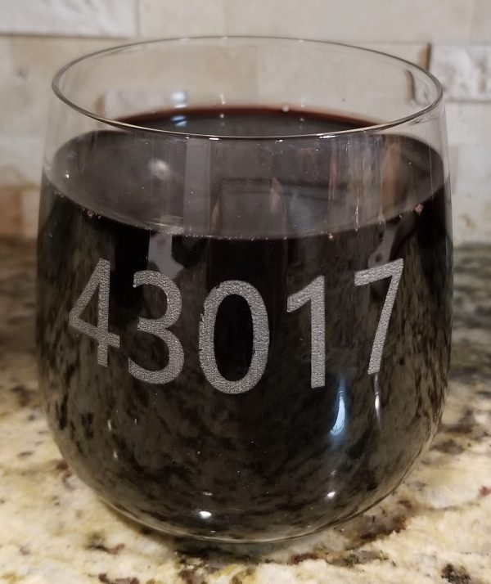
<question>What's the grasp width for the clear glass tumbler @ x=245, y=279? In cm, please. Round it. Use a full sentence.</question>
<answer>The clear glass tumbler @ x=245, y=279 measures 9 cm across.</answer>
<question>How long is the digit 0 @ x=257, y=336, measured along its longest visible side? In cm, please. Round it. Use a full sentence.</question>
<answer>The actual length of the digit 0 @ x=257, y=336 is close to 2 cm.</answer>
<question>How far does the digit 0 @ x=257, y=336 lie from the point of view of this shot? In cm, please. Round it. Use a full sentence.</question>
<answer>Relative to the camera, the digit 0 @ x=257, y=336 sits at a depth of 24 cm.</answer>
